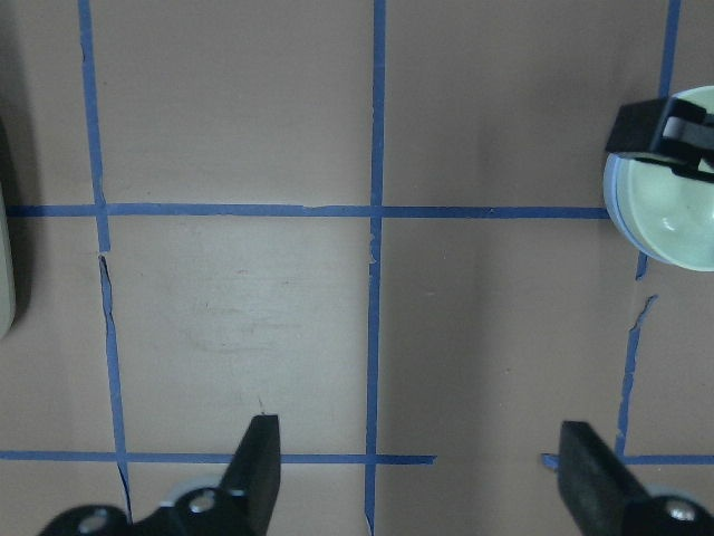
Question: What depth does the camera see pixel (568, 399) at? Tell me briefly.
Answer: The distance from the camera to pixel (568, 399) is 19.1 inches.

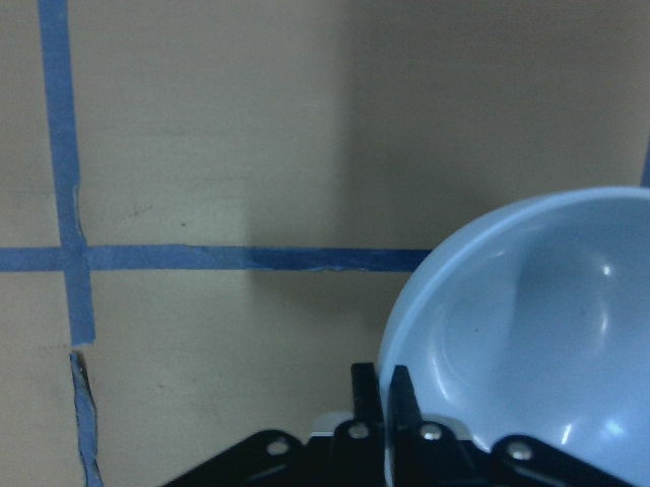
Question: What depth does the camera see pixel (228, 47) at? Tell me briefly.
Answer: The distance from the camera to pixel (228, 47) is 7.1 inches.

